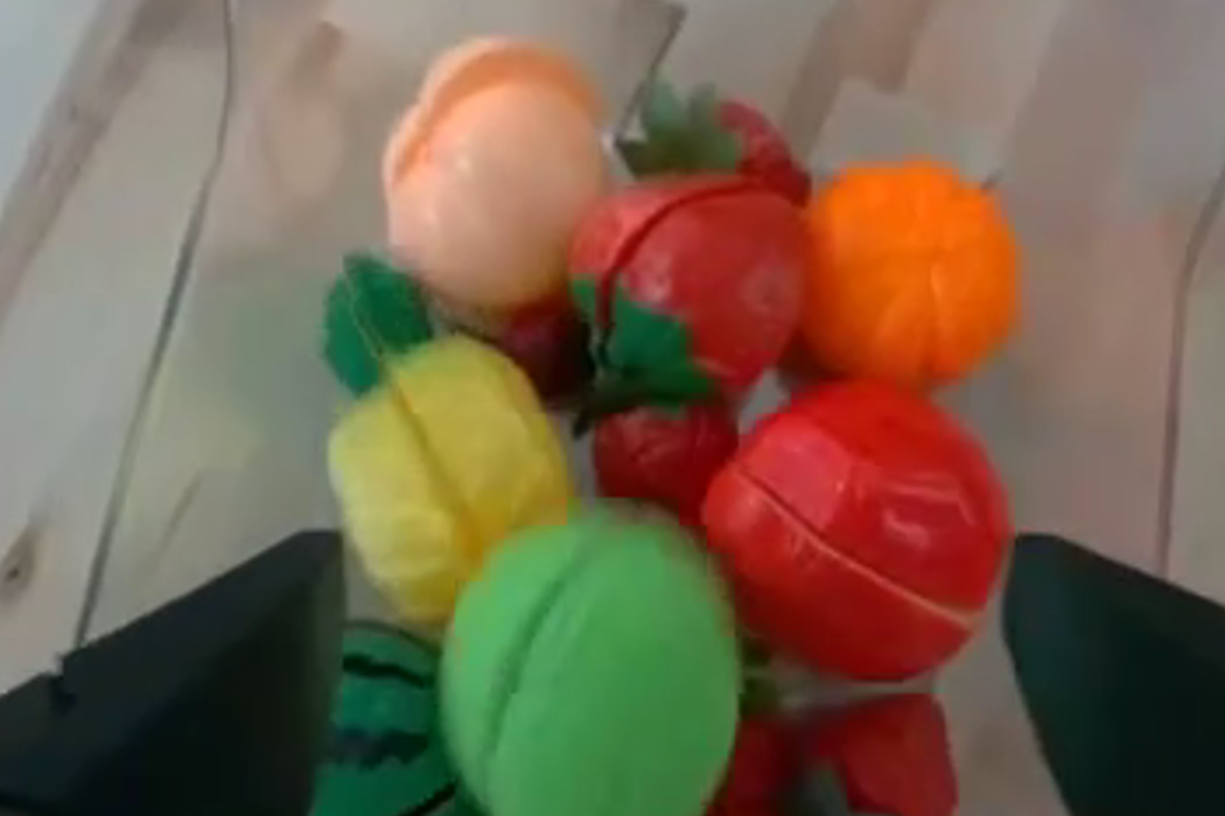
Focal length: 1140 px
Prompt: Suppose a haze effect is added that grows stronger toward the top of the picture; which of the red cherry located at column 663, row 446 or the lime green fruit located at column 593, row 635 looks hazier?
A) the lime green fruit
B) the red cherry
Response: B)

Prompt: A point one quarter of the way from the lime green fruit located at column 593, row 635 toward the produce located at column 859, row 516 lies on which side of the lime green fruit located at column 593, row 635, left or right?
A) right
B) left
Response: A)

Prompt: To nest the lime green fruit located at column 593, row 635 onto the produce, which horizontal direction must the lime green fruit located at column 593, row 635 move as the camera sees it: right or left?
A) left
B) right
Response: B)

